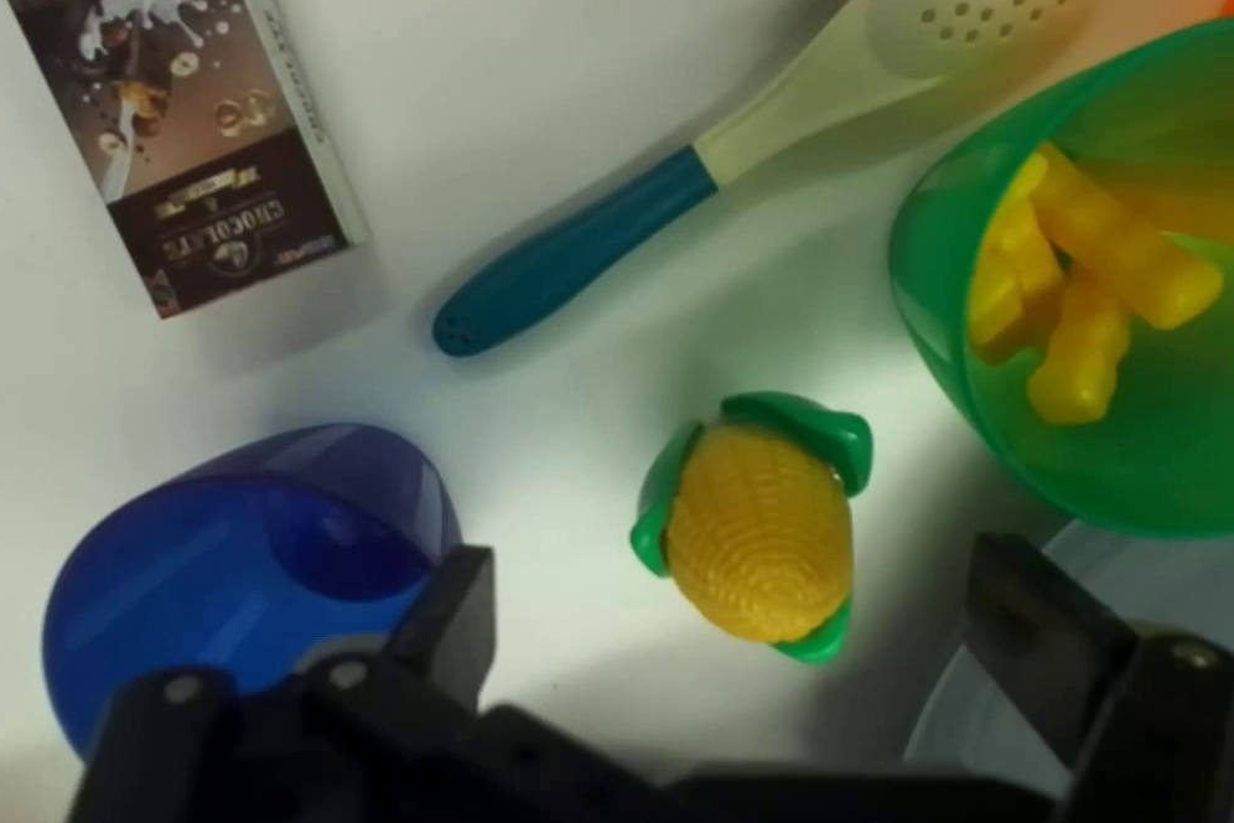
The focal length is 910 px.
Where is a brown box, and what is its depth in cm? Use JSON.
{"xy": [174, 79], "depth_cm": 18.9}
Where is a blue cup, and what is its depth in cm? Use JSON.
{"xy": [268, 559], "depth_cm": 23.9}
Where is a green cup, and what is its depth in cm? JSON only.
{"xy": [1203, 460], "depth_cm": 15.6}
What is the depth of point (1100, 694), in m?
0.12
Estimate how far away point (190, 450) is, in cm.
23.5
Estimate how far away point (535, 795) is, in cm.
8.4
